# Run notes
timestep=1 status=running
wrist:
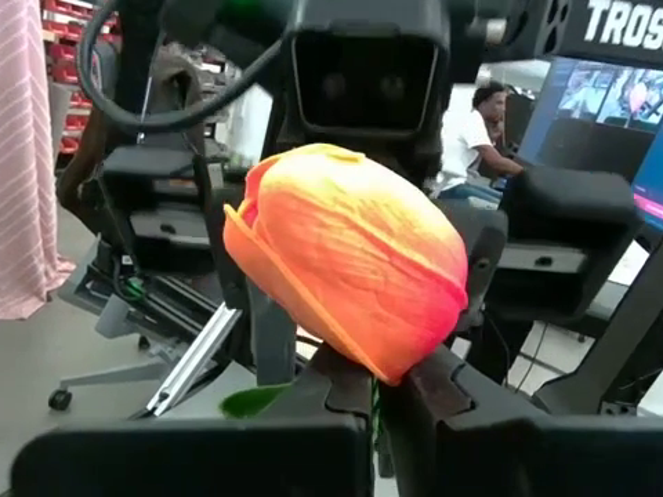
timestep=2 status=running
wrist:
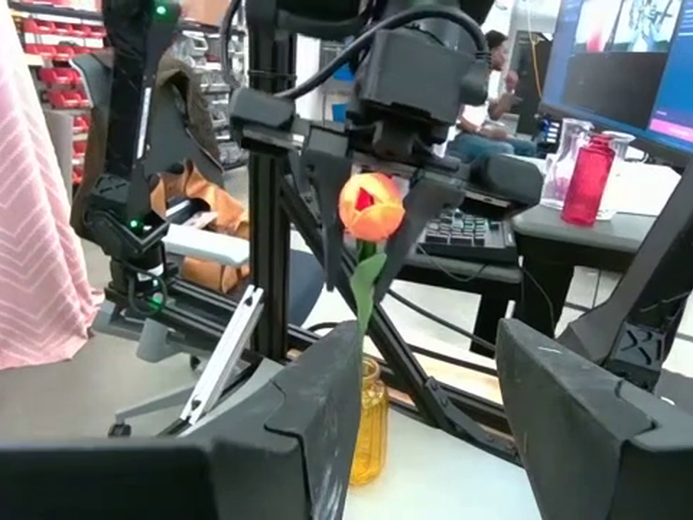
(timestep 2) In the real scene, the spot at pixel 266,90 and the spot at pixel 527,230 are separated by 18.2 in, point to point.
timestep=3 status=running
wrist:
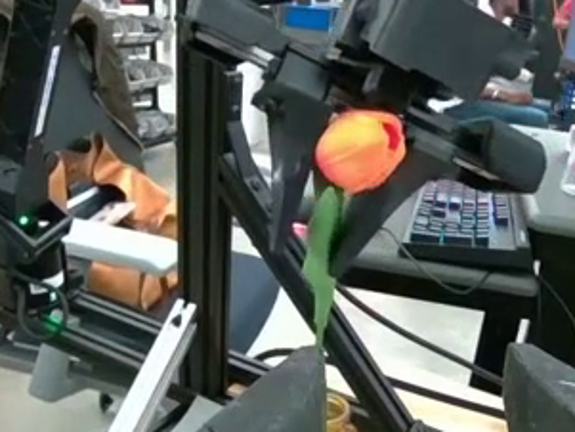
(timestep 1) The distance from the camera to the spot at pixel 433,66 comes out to 5.6 in.
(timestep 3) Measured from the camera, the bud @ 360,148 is 11.3 in away.
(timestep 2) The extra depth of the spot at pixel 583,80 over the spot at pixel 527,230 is 8.3 in.
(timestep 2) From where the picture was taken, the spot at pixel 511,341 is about 3.9 in away.
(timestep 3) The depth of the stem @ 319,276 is 12.2 in.
